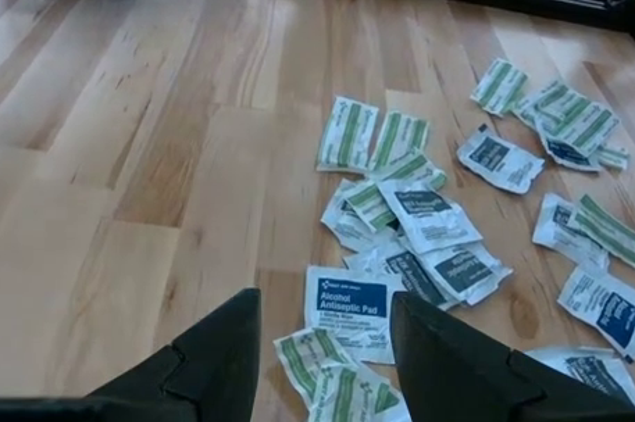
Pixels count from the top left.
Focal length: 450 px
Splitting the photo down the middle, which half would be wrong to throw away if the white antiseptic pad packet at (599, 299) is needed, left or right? right
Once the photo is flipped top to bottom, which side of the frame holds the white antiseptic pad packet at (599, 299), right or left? right
